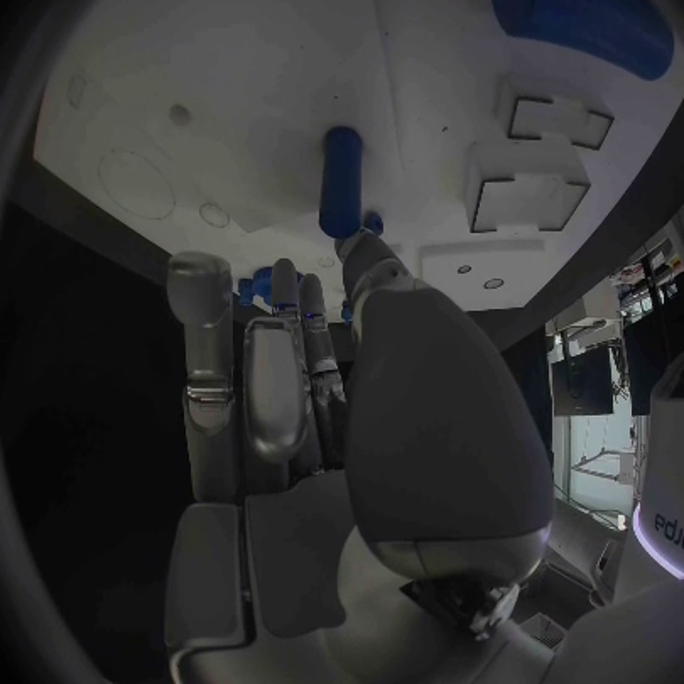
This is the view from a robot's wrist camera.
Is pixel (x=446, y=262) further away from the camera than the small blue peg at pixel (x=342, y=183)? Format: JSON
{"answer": true}
